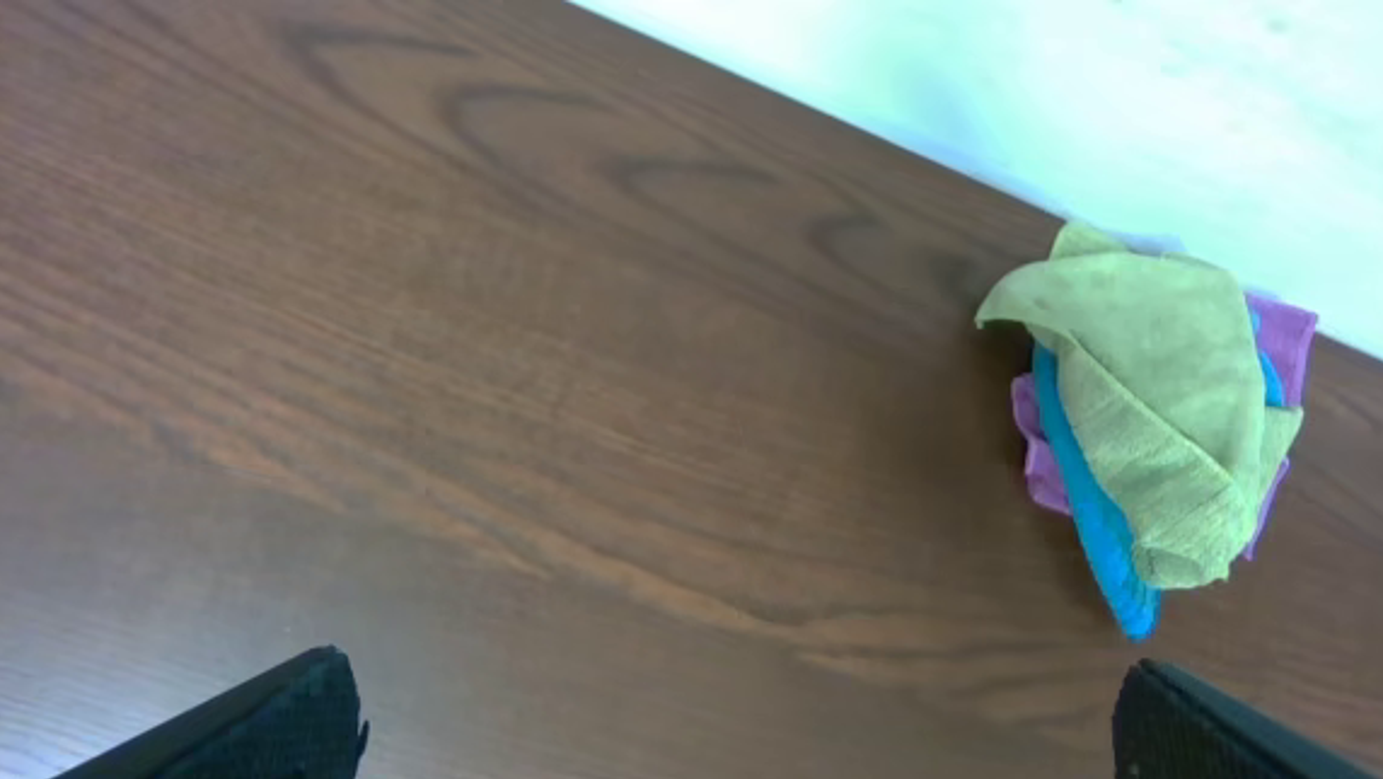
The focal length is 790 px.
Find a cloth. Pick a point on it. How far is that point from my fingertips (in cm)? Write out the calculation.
Where the fingertips would meet: at (726, 719), depth ≈ 9.5 cm
Cloth: at (1140, 322), depth ≈ 48.0 cm
Forward = object depth - fingertip depth = 48.0 - 9.5 = 38.5 cm
Right of the fingertips ≈ 25.4 cm
Down from the fingertips ≈ -10.1 cm
Distance = √(forward² + right² + down²) = √(38.5² + 25.4² + (-10.1)²) = 47.2 cm
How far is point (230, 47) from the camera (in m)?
0.444
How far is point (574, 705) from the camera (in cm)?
40.1
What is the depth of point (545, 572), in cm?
41.4
